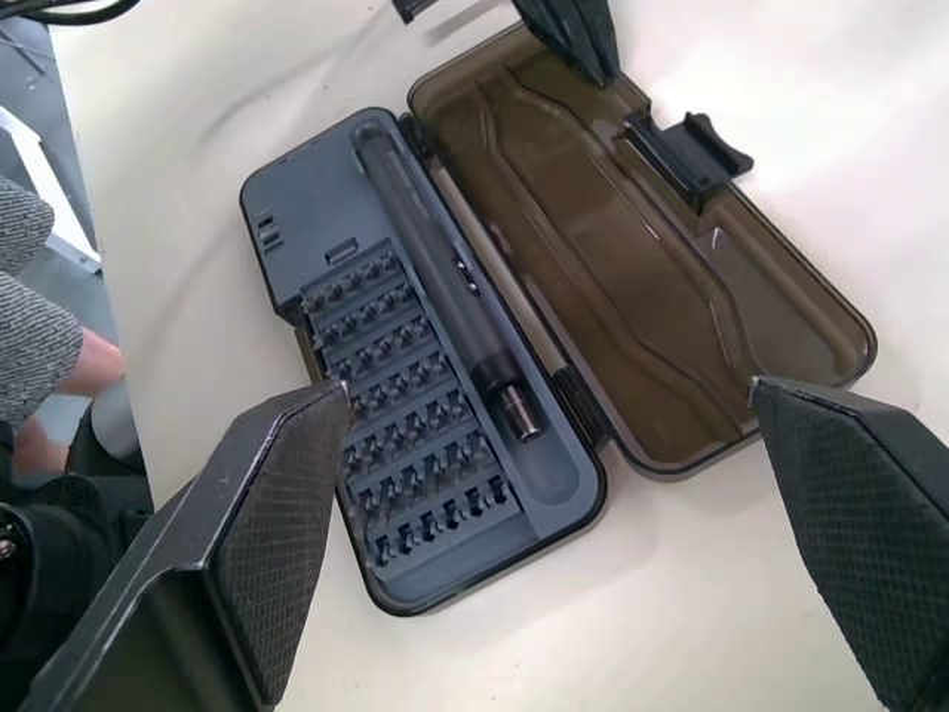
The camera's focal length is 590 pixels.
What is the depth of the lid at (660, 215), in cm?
21.6
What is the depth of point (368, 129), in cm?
26.1
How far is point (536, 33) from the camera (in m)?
0.262
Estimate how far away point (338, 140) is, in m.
0.265
